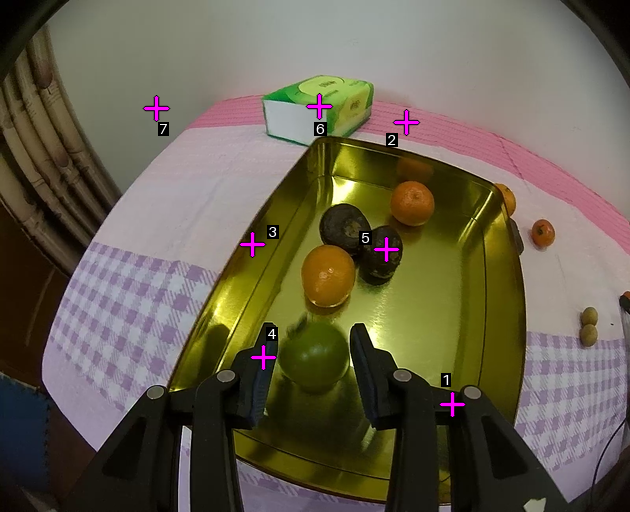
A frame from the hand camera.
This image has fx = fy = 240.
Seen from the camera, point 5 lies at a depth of 154 millimeters.
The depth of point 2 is 316 millimeters.
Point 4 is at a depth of 92 millimeters.
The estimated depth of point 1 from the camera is 64 millimeters.
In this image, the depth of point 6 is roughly 220 millimeters.
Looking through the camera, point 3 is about 146 millimeters away.
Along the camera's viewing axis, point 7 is 435 millimeters out.
